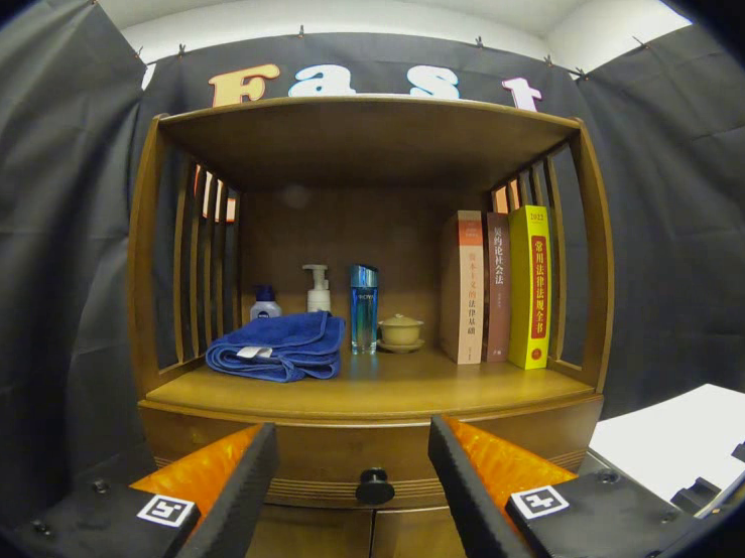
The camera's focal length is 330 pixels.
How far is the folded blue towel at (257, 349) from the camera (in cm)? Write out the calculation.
True span ≈ 20.0 cm
Edges: (205, 353), (341, 344)
Span in the image = √((341 − 205)² + (353 − 344)²) = 136 px
Depth = focal length × true span / span in the image = 330 × 20.0 / 136 = 48.5 cm
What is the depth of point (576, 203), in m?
0.828
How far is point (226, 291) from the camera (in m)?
0.625
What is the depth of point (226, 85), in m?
0.968
